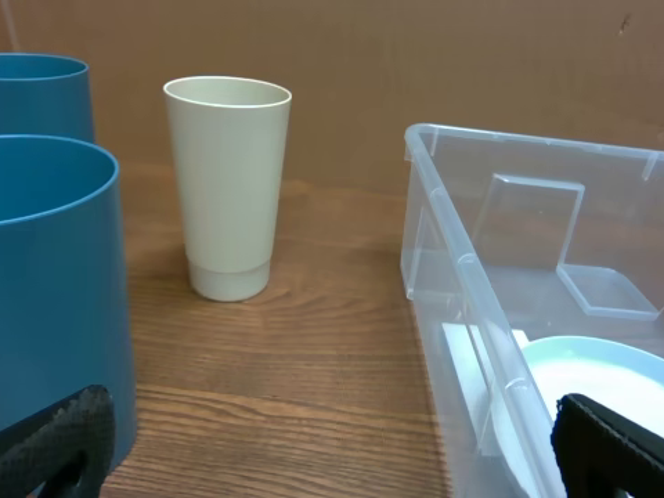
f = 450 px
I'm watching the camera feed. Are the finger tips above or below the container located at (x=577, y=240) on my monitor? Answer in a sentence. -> In the 2D image, the finger tips are below the container located at (x=577, y=240).
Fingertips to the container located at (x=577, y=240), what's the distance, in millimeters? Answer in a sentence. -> Distance from the claw tips to the container located at (x=577, y=240) is estimated at 436 millimeters.
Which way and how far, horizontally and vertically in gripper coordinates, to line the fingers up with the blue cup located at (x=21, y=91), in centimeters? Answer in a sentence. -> The sideways and vertical offset from the gripper's axis to the blue cup located at (x=21, y=91) is 20.6 centimeters left and 3.7 centimeters up.
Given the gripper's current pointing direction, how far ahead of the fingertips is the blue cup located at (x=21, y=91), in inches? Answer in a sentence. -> The forward distance from the fingertips along the gripper's pointing direction to the blue cup located at (x=21, y=91) is 9.2 inches.
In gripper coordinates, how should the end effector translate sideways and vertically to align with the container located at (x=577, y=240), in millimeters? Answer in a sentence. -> To center the container located at (x=577, y=240) on the tool axis, the gripper moves 243 millimeters right and 118 millimeters down.
